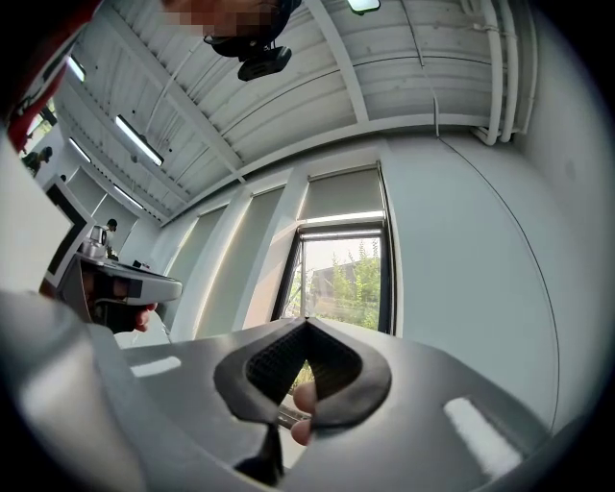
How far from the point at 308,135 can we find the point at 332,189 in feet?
2.346

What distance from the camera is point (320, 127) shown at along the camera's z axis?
1.266 metres

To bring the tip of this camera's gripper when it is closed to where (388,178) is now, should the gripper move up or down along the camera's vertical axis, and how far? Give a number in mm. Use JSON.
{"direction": "up", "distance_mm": 497}

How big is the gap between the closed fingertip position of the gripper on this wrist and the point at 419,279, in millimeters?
606

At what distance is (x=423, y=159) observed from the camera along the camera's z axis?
0.803 metres

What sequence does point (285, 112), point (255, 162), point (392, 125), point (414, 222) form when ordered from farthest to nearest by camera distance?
1. point (255, 162)
2. point (285, 112)
3. point (392, 125)
4. point (414, 222)

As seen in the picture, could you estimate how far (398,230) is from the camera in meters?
0.636

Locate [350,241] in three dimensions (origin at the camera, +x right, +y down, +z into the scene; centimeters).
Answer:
(36.0, -3.5, 117.4)

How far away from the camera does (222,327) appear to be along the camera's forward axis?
106.3 centimetres

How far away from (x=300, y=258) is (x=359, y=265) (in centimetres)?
51.0

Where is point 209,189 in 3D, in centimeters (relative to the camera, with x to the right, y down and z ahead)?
(-171.0, -99.5, 220.9)

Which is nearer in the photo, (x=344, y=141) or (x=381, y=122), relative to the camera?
(x=381, y=122)

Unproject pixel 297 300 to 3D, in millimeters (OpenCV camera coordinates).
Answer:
(-82, 479, 1236)

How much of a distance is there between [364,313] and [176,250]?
3.449 meters

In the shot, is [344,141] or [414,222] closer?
[414,222]

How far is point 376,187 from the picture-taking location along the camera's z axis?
1.106 meters

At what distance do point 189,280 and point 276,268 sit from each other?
3.804 ft

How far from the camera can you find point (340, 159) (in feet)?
4.193

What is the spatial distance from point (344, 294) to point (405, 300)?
0.659 metres

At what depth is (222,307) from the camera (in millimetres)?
1166

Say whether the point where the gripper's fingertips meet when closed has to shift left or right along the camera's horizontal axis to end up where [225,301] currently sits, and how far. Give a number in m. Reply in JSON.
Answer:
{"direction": "left", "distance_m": 0.738}

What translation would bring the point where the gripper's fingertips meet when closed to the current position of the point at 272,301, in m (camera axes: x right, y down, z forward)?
(-0.229, 0.328, 0.847)

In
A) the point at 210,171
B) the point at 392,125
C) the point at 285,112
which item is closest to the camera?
the point at 392,125

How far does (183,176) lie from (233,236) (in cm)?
215.0

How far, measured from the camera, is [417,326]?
0.414 m

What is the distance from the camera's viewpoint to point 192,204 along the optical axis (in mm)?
2713

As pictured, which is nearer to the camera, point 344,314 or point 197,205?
point 344,314
